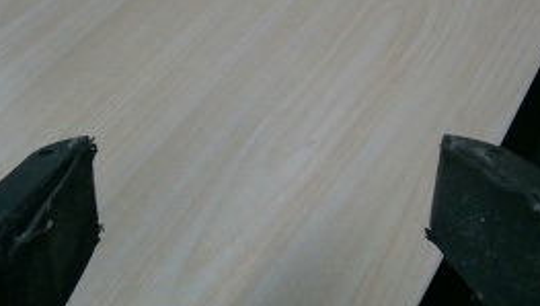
Point 465,29 closer than point 382,274? Format: JSON
=> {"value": false}
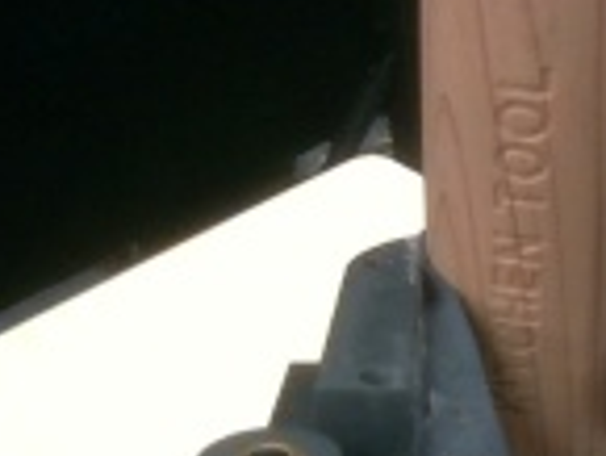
Point 449,282 closer than point 257,211? Format: JSON
=> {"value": true}
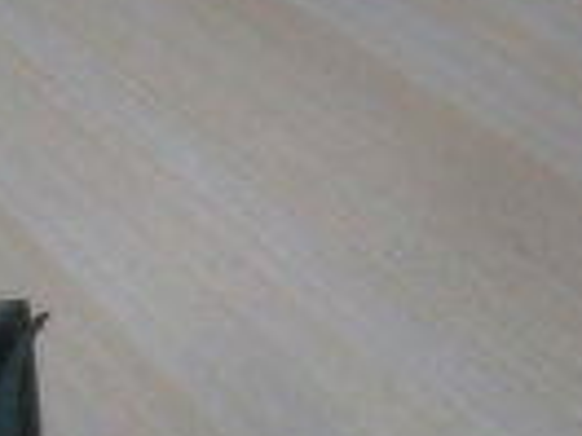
Point 147,376 closer than point 2,28? Format: JSON
=> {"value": true}
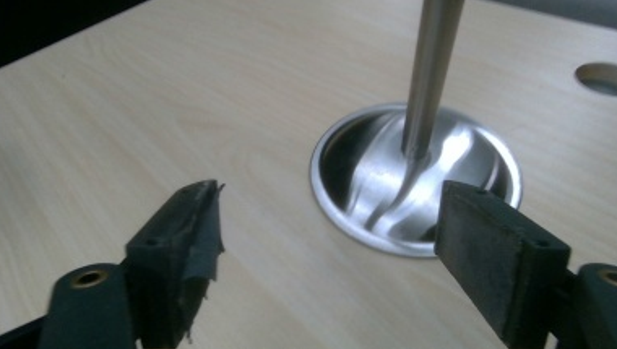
Point 606,129 closer than point 103,133? Format: JSON
=> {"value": true}
